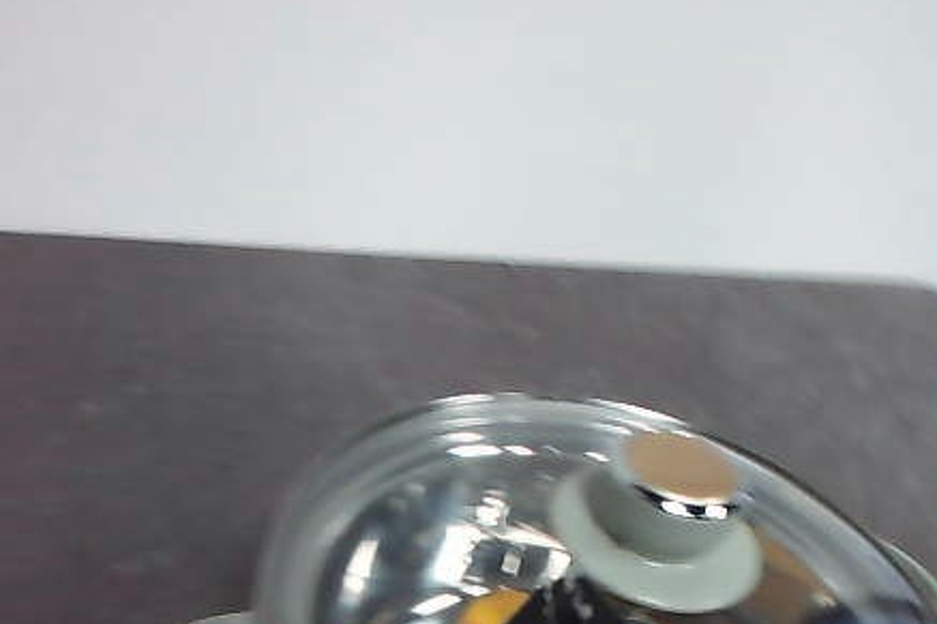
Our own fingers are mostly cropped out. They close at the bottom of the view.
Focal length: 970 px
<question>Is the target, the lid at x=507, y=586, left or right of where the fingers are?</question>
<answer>Left</answer>
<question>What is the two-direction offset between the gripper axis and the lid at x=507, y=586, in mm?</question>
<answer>23 mm to the left, then 128 mm down</answer>
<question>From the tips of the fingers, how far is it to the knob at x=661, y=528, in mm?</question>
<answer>156 mm</answer>
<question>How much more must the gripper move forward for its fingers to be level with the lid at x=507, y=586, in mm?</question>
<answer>225 mm</answer>
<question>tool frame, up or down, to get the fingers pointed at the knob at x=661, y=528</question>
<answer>Down</answer>
